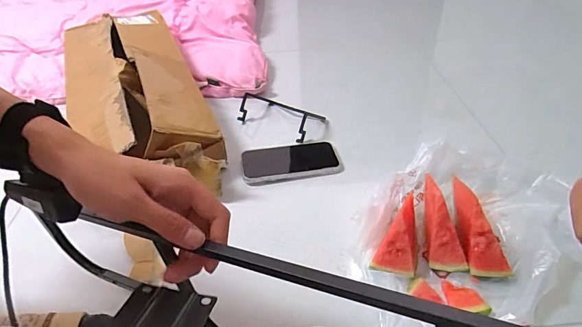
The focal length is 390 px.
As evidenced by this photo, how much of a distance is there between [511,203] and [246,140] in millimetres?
495

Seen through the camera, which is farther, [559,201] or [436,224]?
[559,201]

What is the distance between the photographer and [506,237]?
0.525 m

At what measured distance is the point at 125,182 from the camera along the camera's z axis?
29.1 centimetres

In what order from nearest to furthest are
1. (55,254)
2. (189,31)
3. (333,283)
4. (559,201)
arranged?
1. (333,283)
2. (55,254)
3. (559,201)
4. (189,31)

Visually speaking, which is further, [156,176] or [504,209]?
[504,209]

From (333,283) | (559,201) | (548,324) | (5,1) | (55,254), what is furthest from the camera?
(5,1)

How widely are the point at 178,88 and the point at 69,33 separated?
459mm

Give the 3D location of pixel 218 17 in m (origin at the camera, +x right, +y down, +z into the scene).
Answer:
(-0.204, -0.412, 1.097)

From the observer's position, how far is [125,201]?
28.6 centimetres

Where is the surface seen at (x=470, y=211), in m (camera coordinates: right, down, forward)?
(0.214, 0.058, 0.462)

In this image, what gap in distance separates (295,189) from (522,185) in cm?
34.7

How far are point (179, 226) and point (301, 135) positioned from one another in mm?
436

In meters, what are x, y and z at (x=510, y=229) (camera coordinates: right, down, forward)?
(0.300, 0.091, 0.531)

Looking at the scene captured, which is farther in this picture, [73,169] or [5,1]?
[5,1]

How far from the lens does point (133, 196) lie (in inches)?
11.22

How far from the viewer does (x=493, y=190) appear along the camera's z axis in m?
0.602

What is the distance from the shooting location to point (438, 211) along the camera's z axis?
45.7 cm

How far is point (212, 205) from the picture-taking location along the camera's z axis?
31.4 cm

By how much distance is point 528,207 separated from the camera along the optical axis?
0.560 m

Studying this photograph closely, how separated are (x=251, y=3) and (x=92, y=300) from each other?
91.5cm

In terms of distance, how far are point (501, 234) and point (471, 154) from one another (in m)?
0.135

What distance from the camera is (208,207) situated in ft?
1.029
